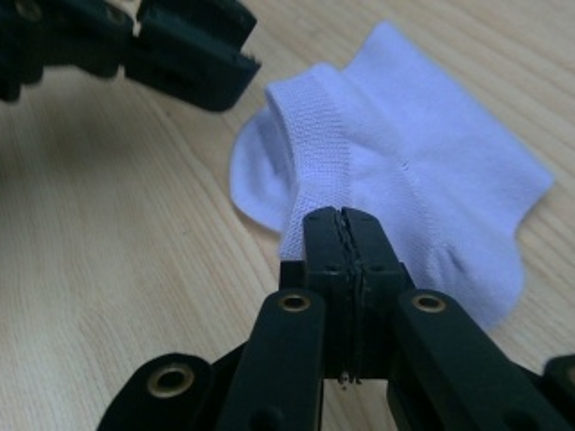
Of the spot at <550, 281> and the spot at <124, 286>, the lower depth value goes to the spot at <550, 281>.
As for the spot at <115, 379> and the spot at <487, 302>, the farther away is the spot at <115, 379>.
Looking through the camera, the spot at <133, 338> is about 13 cm away.
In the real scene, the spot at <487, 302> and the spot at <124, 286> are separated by 12 cm, point to point.
